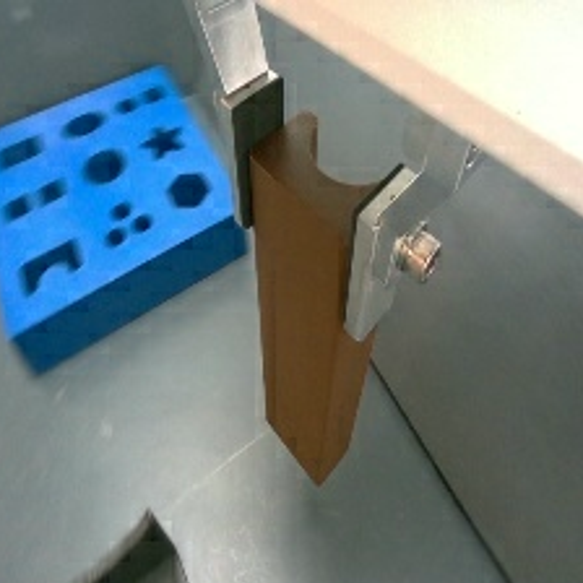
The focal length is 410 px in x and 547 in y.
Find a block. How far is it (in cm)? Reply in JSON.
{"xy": [100, 206], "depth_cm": 40.3}
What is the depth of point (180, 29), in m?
0.524
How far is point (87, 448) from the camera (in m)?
0.350
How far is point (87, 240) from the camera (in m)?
0.385
